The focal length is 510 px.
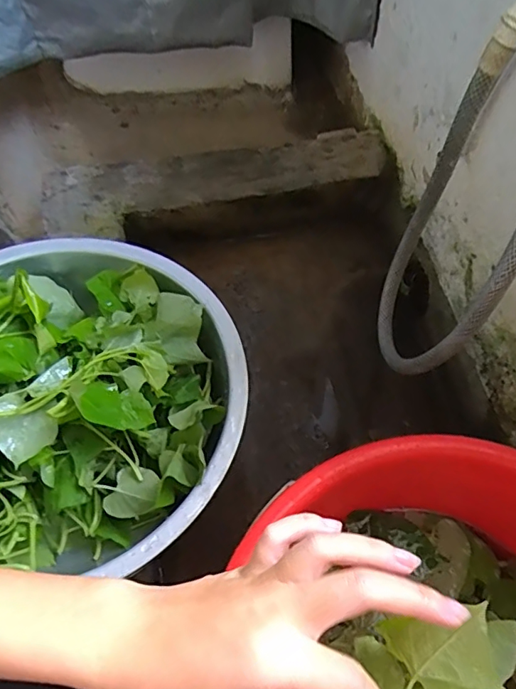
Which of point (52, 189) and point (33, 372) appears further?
point (52, 189)

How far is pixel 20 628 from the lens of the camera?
208 mm

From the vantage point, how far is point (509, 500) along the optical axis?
434 mm

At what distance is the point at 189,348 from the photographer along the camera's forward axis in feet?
1.980

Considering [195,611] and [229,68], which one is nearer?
[195,611]

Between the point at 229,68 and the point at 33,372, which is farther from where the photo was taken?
the point at 229,68

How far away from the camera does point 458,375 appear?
74.3 cm

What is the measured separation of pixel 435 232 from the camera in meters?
0.794

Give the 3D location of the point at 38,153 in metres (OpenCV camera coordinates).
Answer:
(-0.449, -0.384, 1.150)

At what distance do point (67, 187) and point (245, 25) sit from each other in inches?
17.57

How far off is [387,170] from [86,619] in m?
0.889

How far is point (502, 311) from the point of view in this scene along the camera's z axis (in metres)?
0.629

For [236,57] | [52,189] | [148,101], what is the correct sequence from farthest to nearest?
[148,101] → [236,57] → [52,189]

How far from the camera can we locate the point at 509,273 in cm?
39.3

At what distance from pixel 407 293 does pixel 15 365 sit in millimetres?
661

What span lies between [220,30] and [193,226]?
35.6 centimetres

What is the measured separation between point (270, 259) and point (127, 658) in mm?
824

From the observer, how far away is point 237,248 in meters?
0.960

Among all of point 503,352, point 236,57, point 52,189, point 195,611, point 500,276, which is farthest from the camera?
point 236,57

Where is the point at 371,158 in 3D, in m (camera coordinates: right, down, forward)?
(0.212, -0.324, 0.944)

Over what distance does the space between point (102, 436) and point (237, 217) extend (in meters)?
0.516

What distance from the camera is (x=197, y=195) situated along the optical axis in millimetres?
902

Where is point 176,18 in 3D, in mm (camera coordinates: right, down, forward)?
(-128, -534, 930)
